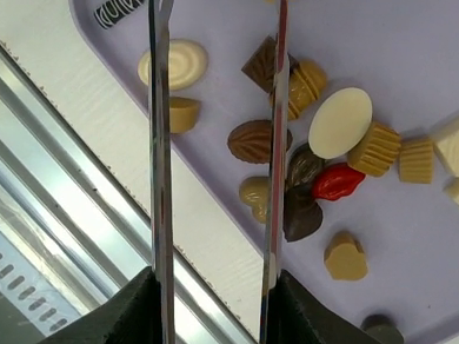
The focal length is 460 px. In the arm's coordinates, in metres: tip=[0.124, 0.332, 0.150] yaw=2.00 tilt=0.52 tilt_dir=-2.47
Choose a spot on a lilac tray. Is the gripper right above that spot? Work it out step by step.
Lilac tray: at (443, 26)
Going straight down, the gripper lands at: (250, 170)
Offset right in the image ≈ 0.096 m
Offset up in the image ≈ 0.079 m
Image right, in the arm's axes = (cos(yaw), sin(yaw)) = (cos(2.00), sin(2.00)) = (-0.416, 0.909)
Image up, in the arm's axes = (-sin(yaw), cos(yaw)) = (-0.909, -0.416)
Move = offset right × image right + offset up × image up = 0.096 × (-0.416, 0.909) + 0.079 × (-0.909, -0.416) = (-0.112, 0.054) m
Target = tip + move = (0.124, 0.332) + (-0.112, 0.054) = (0.012, 0.386) m
Distance to move = √((-0.112)² + 0.054²) = 0.124 m
Lined up (within 0.02 m)? 0.124 ≥ 0.02, so no
